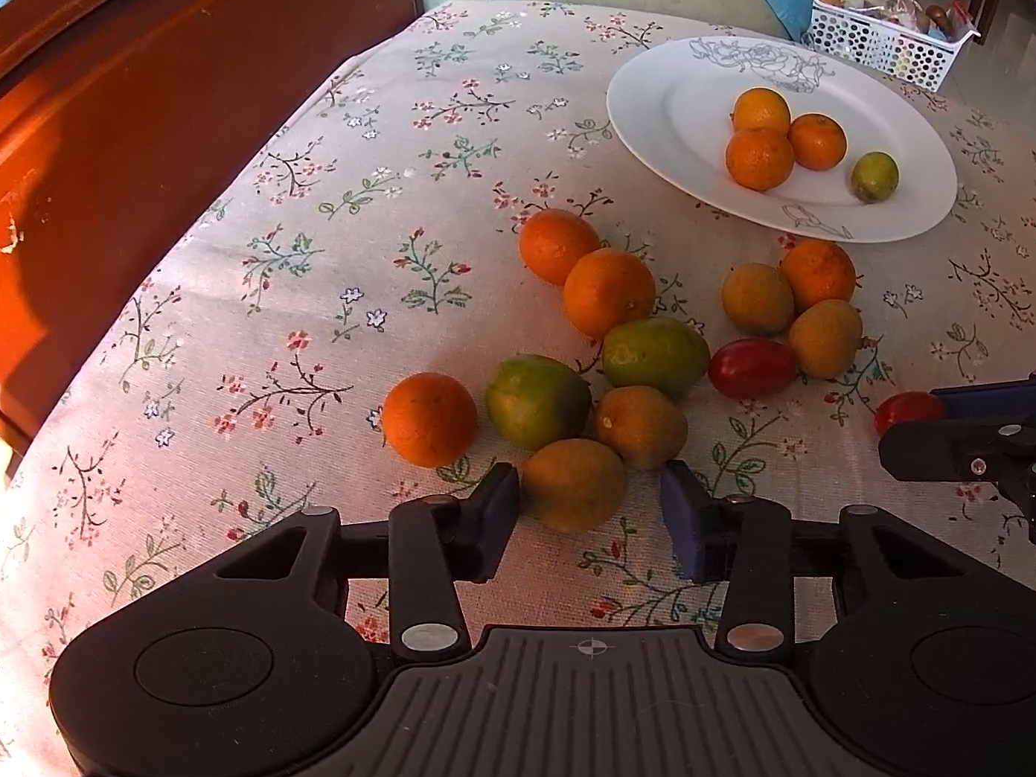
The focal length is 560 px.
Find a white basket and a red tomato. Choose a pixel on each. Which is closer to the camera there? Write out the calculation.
White basket: at (884, 44), depth ≈ 100.1 cm
Red tomato: at (752, 369), depth ≈ 18.0 cm
Compare the depths: 18.0 < 100.1
Closer to the camera: red tomato
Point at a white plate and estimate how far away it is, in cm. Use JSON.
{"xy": [914, 200], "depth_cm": 24.6}
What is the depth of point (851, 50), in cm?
105.4
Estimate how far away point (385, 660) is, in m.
0.057
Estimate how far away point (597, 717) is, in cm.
4.8
